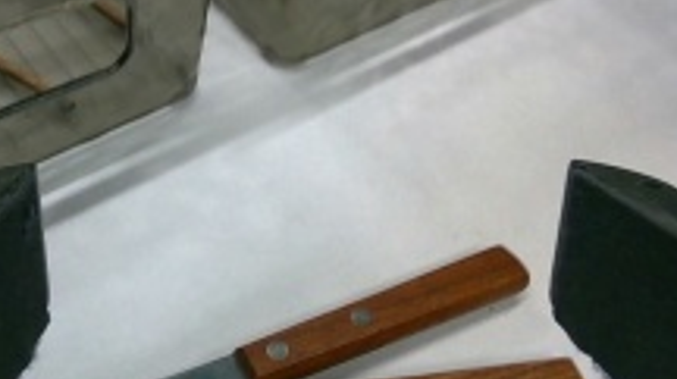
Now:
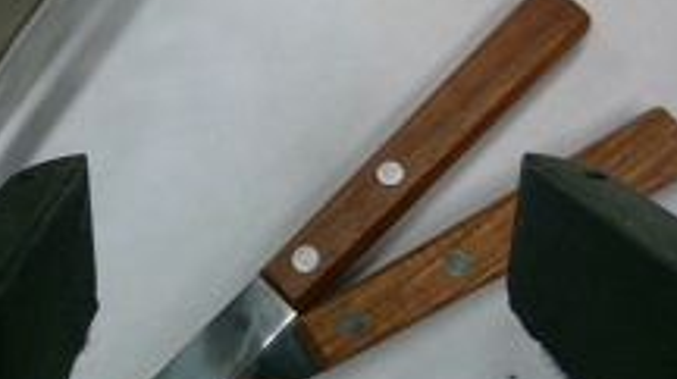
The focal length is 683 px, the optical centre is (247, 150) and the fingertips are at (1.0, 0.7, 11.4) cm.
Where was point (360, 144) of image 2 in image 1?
[340, 298]
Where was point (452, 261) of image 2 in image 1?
out of view
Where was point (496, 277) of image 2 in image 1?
out of view
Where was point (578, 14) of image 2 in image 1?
[522, 271]
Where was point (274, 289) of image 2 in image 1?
[241, 365]
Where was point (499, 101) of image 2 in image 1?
[454, 303]
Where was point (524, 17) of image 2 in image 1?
[484, 258]
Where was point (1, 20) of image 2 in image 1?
[107, 113]
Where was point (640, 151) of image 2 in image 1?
out of view
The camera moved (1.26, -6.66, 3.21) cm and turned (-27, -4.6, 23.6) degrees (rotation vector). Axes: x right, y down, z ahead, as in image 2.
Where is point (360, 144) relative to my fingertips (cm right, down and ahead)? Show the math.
In image 1: (340, 298)
Lens distortion: small
Without the rotation = (340, 298) rotated by (27, 4.6, -23.6) degrees = (385, -86)
Disparity in y = -86 − 144 = -230 px
Pixels from centre = -86 − 150 = -236 px
Depth = (focal length × move down − pixels from centre × move ahead) / disparity = (683 × (-6.66) − (-236) × 3.21) / (-230) = (-4548.78 − (-757.56)) / (-230) = -3791.22 / (-230) = 16.5 cm
Right of the camera = (x − centre x) × depth / focal length = (360 − 247) × 16.5 / 683 = 2.7 cm
Down from the camera = (y − centre y) × depth / focal length = (144 − 150) × 16.5 / 683 = -0.1 cm
From the fingertips = (right, down, depth) − fingertips = (2.7, -0.1, 16.5) − (1.0, 0.7, 11.4) = (1.7, -0.8, 5.1) cm
Between the fingers? no
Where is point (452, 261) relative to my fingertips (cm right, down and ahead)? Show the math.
In image 1: out of view, so can't triangulate
Estimated depth ≈ 14.8 cm
Right of the camera = (x − centre x) × depth / focal length = (452 − 247) × 14.8 / 683 = 4.4 cm
Down from the camera = (y − centre y) × depth / focal length = (261 − 150) × 14.8 / 683 = 2.4 cm
From the fingertips = (right, down, depth) − fingertips = (4.4, 2.4, 14.8) − (1.0, 0.7, 11.4) = (3.4, 1.7, 3.4) cm
Between the fingers? no
